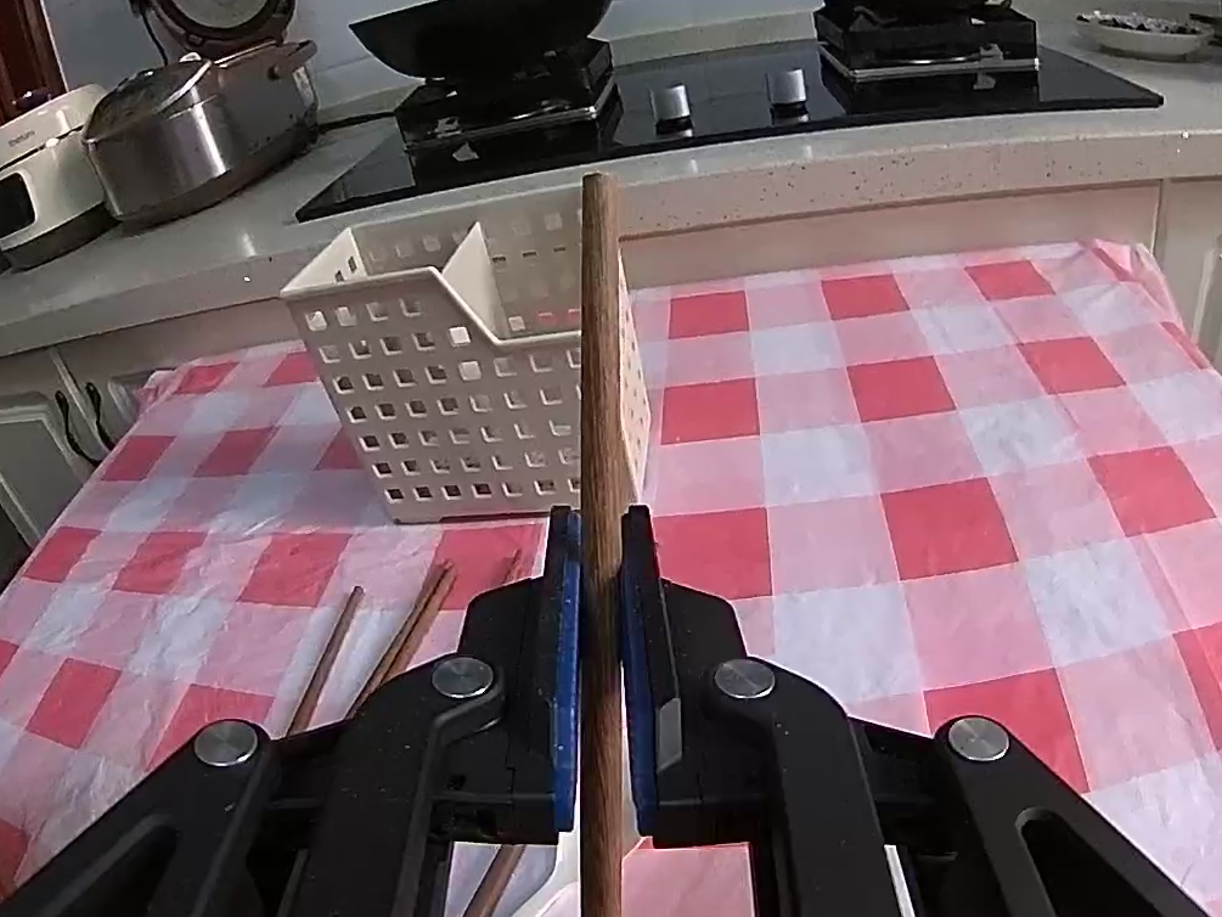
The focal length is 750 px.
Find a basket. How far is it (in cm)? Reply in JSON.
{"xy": [439, 327], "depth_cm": 32.4}
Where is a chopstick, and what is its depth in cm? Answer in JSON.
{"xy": [311, 695], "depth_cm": 29.7}
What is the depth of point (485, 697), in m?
0.070
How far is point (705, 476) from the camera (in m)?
0.382
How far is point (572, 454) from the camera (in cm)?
35.5
